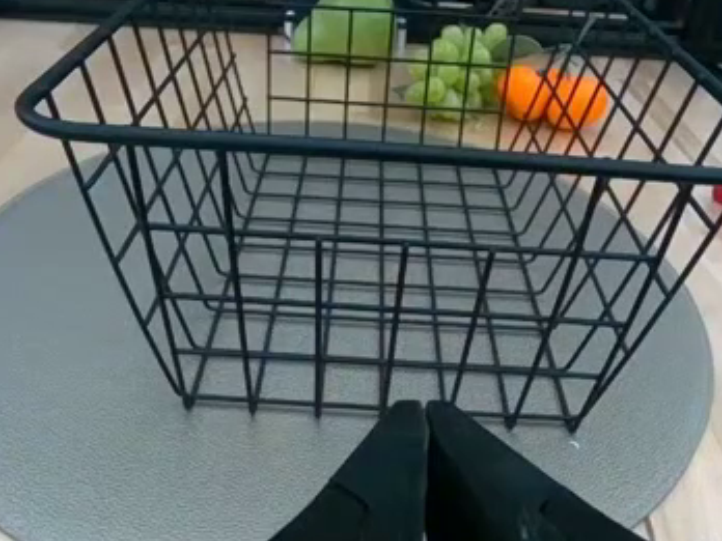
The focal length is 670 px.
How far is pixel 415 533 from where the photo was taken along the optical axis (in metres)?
0.062

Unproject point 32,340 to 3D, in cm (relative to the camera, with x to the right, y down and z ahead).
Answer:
(-14.3, 3.1, 28.9)

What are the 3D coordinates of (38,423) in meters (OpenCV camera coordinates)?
(-0.124, 0.059, 0.253)

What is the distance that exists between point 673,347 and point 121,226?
0.958 ft

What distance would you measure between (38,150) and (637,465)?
392 millimetres

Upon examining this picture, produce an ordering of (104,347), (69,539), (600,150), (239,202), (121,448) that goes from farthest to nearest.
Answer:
1. (600,150)
2. (239,202)
3. (104,347)
4. (121,448)
5. (69,539)

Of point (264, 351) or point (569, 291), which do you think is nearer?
point (264, 351)

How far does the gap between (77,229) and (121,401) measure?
0.134 metres

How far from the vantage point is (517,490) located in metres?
0.069

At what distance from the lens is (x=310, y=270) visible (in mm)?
355

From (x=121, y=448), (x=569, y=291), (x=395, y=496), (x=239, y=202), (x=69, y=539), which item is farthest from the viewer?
(x=239, y=202)

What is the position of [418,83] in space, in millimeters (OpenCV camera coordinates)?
(47, -151, 558)

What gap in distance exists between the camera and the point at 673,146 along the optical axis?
54.0 cm

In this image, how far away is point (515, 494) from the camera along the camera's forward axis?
0.225ft

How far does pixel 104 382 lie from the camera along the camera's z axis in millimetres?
273

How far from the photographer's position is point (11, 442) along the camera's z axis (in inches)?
9.65

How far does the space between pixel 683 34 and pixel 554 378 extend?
591 mm

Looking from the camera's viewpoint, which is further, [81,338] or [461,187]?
[461,187]

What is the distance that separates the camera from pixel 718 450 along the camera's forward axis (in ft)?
0.892

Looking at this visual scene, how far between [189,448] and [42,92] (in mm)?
134

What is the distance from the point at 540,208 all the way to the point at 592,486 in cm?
19.6

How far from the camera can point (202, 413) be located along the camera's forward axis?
263 mm

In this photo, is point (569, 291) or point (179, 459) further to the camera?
point (569, 291)
